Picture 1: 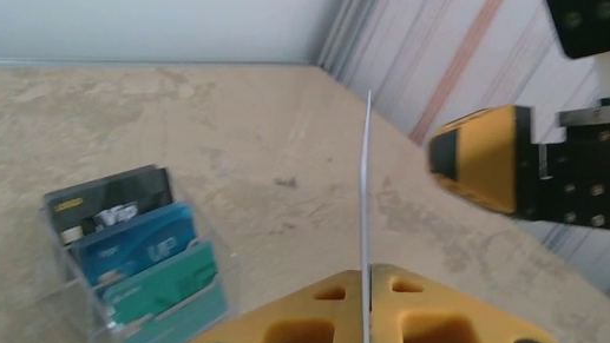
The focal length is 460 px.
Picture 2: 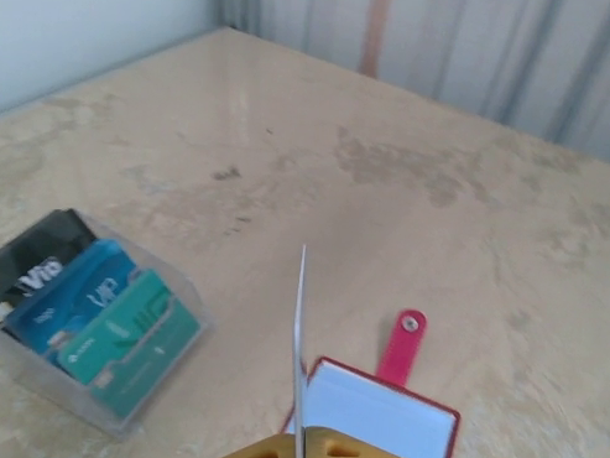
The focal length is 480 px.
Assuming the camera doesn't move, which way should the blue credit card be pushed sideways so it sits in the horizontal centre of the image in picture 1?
Right.
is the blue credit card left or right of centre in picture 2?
Left.
